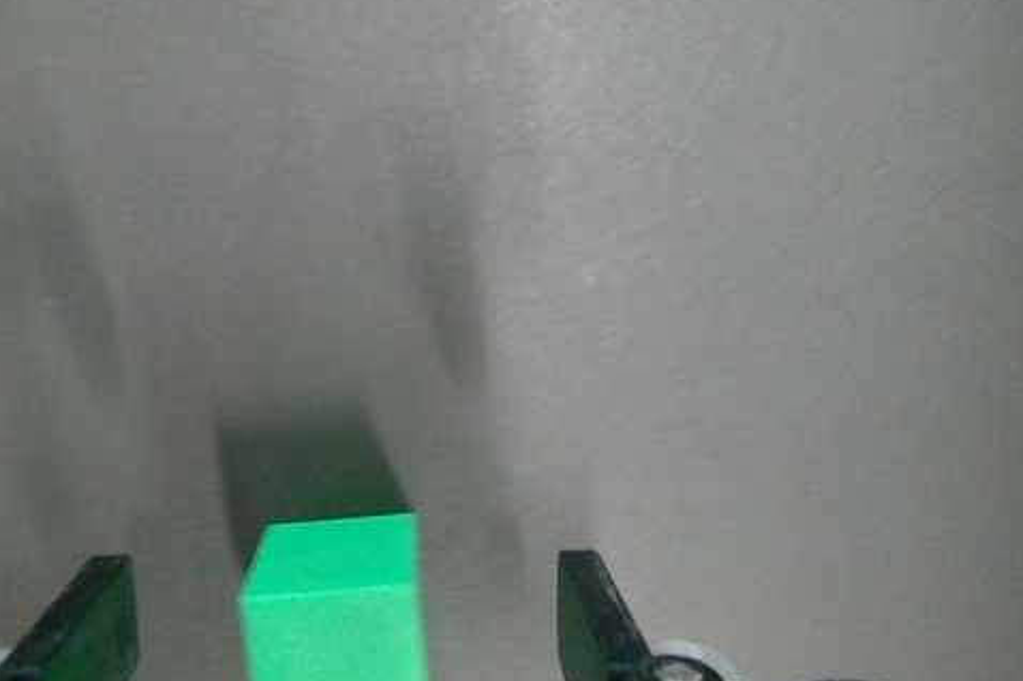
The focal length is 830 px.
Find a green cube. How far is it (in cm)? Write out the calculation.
Location: (330, 602)
Opposite edges: (245, 641), (422, 626)
Size in pixels = √((422 - 245)² + (641 - 626)²) = 178 px
Real size ≈ 3.5 cm
Depth = focal length · real size / size in pixels = 830 · 3.5 / 178 = 16.3 cm
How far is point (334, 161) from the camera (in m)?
0.17
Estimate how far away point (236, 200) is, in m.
0.17
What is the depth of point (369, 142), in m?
0.17
